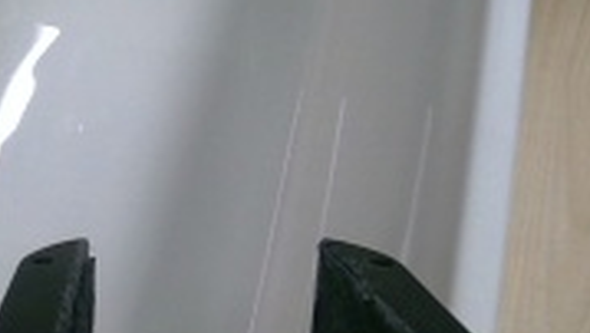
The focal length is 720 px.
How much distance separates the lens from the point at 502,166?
125 millimetres

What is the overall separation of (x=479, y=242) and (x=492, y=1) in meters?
0.05

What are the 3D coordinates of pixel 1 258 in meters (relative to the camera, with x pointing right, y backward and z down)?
(-0.095, -0.219, 0.029)

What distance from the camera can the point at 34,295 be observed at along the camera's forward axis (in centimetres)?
8.2

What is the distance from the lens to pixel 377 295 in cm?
8.9

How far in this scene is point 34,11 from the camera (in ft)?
0.84

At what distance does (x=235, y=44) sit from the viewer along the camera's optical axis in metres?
0.27

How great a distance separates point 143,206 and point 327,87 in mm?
82

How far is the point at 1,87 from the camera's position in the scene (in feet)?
0.79

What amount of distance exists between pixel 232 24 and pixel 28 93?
3.13 inches

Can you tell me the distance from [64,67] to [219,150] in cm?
6.3

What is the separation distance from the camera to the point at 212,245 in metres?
0.24

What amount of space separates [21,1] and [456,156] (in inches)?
7.44

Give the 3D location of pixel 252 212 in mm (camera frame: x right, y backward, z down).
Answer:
(-15, -247, 16)

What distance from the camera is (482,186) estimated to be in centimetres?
12.3

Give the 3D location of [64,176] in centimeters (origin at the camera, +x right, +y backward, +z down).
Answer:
(-7.8, -23.5, 0.3)

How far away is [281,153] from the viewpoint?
258 millimetres

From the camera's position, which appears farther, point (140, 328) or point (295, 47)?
point (295, 47)
